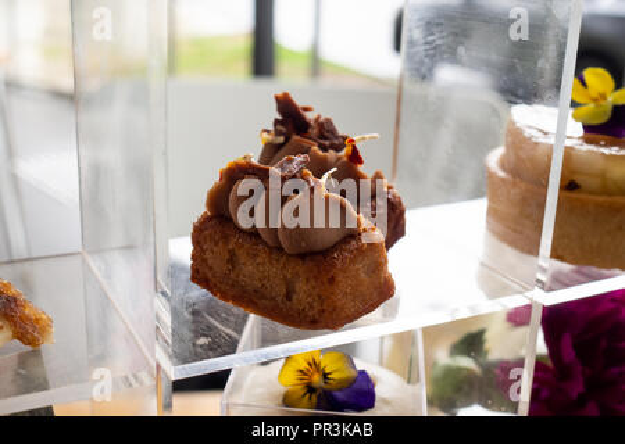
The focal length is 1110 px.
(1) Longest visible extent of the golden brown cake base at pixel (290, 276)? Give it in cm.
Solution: Roughly 6.9 centimeters at its longest.
